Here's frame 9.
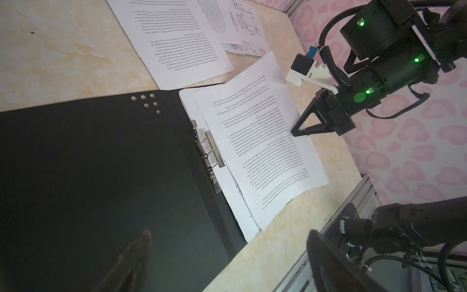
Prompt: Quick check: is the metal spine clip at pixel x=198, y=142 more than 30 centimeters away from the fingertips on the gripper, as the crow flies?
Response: No

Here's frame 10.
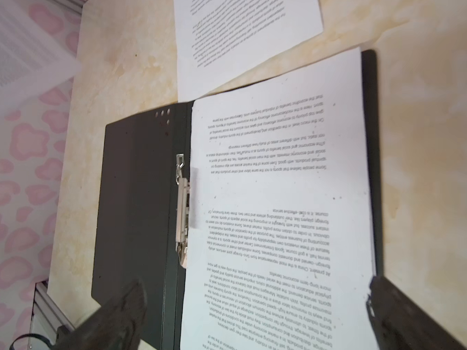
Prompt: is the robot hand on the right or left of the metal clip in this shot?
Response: Right

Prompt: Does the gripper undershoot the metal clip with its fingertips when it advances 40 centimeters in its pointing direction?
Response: No

